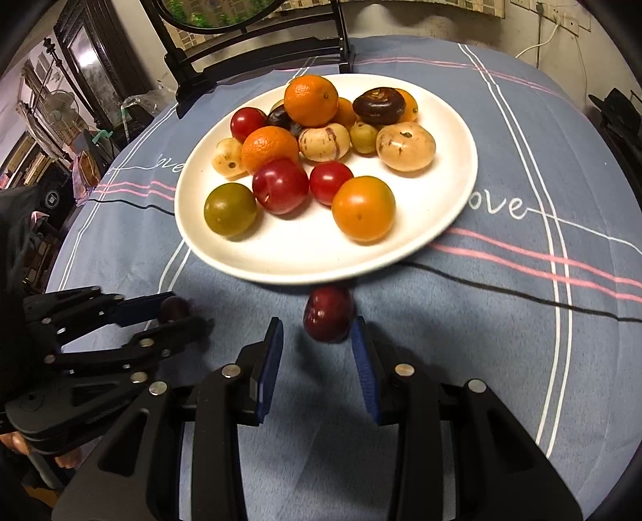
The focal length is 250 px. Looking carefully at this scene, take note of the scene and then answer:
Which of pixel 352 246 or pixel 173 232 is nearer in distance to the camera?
pixel 352 246

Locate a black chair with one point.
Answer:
(257, 52)

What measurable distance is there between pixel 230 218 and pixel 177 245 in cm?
8.8

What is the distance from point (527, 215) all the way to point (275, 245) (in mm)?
190

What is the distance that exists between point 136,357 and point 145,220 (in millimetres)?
205

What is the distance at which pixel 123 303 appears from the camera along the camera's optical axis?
5.03 inches

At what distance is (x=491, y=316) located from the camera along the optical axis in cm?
11.7

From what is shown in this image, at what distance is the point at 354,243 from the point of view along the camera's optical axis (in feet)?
0.508

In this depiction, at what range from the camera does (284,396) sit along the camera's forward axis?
127 mm

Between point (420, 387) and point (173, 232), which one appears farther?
point (173, 232)

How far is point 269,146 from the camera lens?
0.165 m

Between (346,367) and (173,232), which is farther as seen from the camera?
(173,232)

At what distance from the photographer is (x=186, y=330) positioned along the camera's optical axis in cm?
13.3

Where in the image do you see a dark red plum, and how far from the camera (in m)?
[327, 315], 0.122 m

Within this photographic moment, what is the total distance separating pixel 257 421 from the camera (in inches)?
2.55

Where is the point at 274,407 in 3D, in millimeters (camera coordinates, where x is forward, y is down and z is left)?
(124, 85, 25)

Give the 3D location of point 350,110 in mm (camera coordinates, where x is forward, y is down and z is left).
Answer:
(184, -132, -28)

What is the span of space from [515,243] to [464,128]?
0.314 ft

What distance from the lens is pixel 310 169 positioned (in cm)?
19.4
